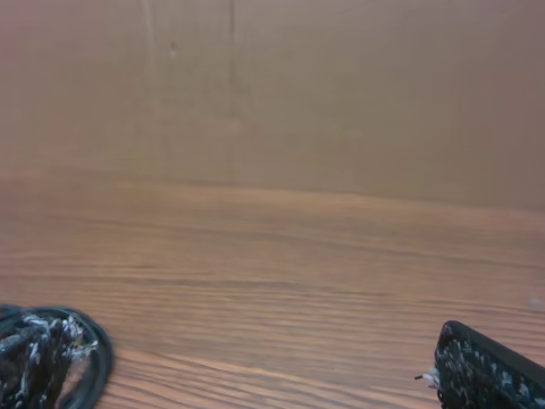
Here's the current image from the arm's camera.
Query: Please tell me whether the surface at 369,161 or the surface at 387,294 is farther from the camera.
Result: The surface at 369,161 is deeper.
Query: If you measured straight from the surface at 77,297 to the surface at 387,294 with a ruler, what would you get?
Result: About 32.6cm apart.
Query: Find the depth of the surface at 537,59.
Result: About 51.0cm from the camera.
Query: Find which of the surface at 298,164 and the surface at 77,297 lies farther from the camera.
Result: The surface at 298,164 lies farther out.
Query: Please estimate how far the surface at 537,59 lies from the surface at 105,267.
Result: Close to 62.7cm.
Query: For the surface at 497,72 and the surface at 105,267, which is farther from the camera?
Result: That would be the surface at 497,72.
